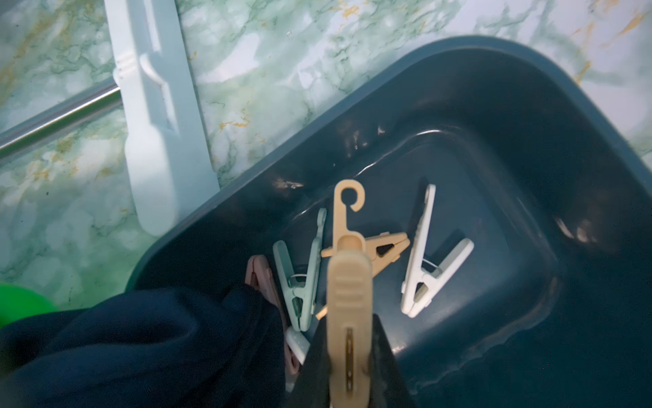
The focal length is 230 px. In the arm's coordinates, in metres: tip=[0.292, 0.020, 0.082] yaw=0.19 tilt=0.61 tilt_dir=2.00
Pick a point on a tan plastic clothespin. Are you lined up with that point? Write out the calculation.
Tan plastic clothespin: pixel (356, 286)
Going straight down, the gripper lands at: (340, 329)
Error right in the picture ≈ 0.009 m
Error up in the picture ≈ 0.023 m
Picture right, in the arm's axes = (cos(yaw), sin(yaw)) = (cos(0.19), sin(0.19)) = (0.982, 0.189)
Picture up, in the arm's axes = (-sin(yaw), cos(yaw)) = (-0.189, 0.982)
Move = error right * picture right + error up * picture up = 0.009 * (0.982, 0.189) + 0.023 * (-0.189, 0.982) = (0.004, 0.024) m
New position = tip + move = (0.292, 0.020) + (0.004, 0.024) = (0.296, 0.044) m
Distance to move = sqrt(0.004^2 + 0.024^2) = 0.024 m
Lined up (within 0.02 m)? 0.024 >= 0.02, so no
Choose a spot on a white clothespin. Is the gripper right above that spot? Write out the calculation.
White clothespin: pixel (415, 299)
Going straight down, the gripper lands at: (340, 329)
Error right in the picture ≈ 0.039 m
Error up in the picture ≈ -0.001 m
Picture right, in the arm's axes = (cos(yaw), sin(yaw)) = (cos(0.19), sin(0.19)) = (0.982, 0.189)
Picture up, in the arm's axes = (-sin(yaw), cos(yaw)) = (-0.189, 0.982)
Move = error right * picture right + error up * picture up = 0.039 * (0.982, 0.189) + (-0.001) * (-0.189, 0.982) = (0.038, 0.006) m
New position = tip + move = (0.292, 0.020) + (0.038, 0.006) = (0.330, 0.026) m
Distance to move = sqrt(0.038^2 + 0.006^2) = 0.038 m
Lined up (within 0.02 m)? 0.038 >= 0.02, so no
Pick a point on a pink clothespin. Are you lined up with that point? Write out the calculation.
Pink clothespin: pixel (259, 278)
Going straight down, the gripper lands at: (340, 329)
Error right in the picture ≈ -0.065 m
Error up in the picture ≈ 0.007 m
Picture right, in the arm's axes = (cos(yaw), sin(yaw)) = (cos(0.19), sin(0.19)) = (0.982, 0.189)
Picture up, in the arm's axes = (-sin(yaw), cos(yaw)) = (-0.189, 0.982)
Move = error right * picture right + error up * picture up = -0.065 * (0.982, 0.189) + 0.007 * (-0.189, 0.982) = (-0.065, -0.005) m
New position = tip + move = (0.292, 0.020) + (-0.065, -0.005) = (0.227, 0.015) m
Distance to move = sqrt((-0.065)^2 + (-0.005)^2) = 0.065 m
Lined up (within 0.02 m)? 0.065 >= 0.02, so no
